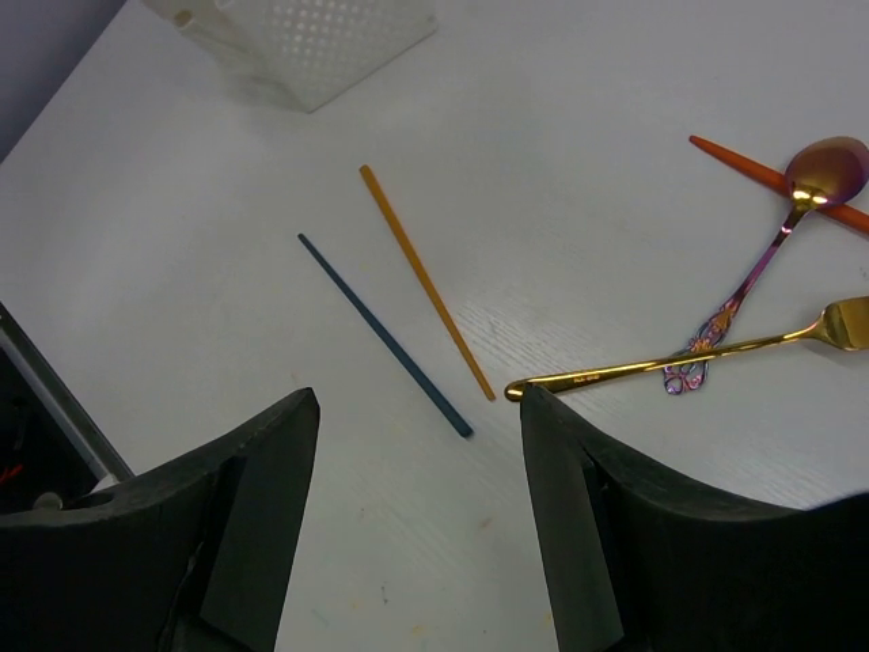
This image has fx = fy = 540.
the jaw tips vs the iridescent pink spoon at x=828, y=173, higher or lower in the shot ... Lower
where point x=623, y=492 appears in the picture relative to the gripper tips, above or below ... Below
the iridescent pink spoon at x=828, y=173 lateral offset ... Right 20.1 cm
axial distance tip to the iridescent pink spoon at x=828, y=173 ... 14.7 cm
